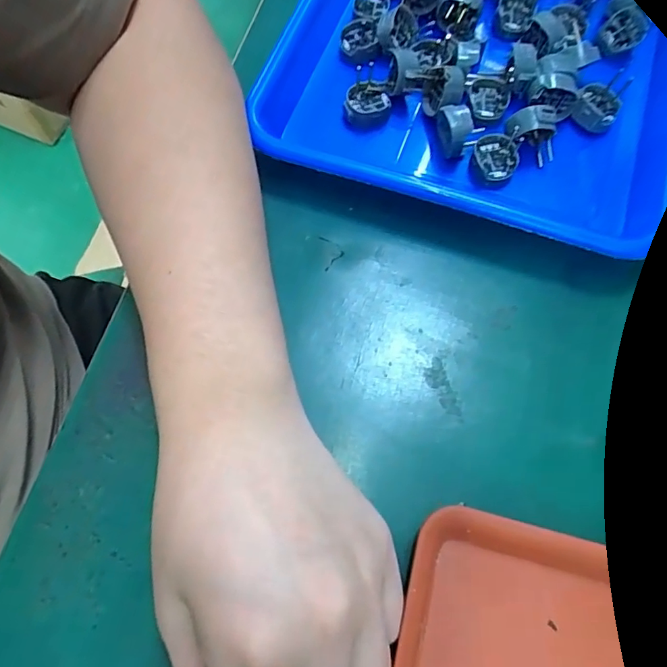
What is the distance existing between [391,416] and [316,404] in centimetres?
3.9

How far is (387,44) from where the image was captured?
0.34 metres

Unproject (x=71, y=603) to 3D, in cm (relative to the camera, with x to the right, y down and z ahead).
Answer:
(-11.6, 12.0, 22.8)

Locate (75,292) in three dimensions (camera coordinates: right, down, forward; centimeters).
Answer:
(-22.5, -3.6, 44.8)

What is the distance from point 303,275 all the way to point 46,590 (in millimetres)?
196

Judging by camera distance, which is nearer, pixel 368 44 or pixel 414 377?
pixel 414 377

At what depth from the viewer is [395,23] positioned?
338 millimetres

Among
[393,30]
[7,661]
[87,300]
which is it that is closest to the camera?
[7,661]

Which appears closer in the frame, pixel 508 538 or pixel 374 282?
pixel 508 538

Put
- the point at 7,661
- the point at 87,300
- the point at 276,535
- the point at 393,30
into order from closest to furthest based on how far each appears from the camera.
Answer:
the point at 276,535, the point at 7,661, the point at 393,30, the point at 87,300

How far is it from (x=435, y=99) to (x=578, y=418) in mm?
206

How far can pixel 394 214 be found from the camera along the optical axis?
298mm

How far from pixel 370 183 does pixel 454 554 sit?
0.20m

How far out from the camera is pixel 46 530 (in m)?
0.24

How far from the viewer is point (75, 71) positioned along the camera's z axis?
250 mm

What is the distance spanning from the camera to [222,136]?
26.1cm

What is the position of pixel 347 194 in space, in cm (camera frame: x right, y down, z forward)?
(0.8, -8.1, 30.0)

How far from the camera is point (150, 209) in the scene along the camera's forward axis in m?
0.25

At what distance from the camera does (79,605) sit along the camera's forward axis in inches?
8.96

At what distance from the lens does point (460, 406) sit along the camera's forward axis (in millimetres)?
262

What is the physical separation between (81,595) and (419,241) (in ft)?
0.80

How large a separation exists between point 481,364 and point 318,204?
0.13 m

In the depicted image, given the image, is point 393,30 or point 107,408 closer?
point 107,408
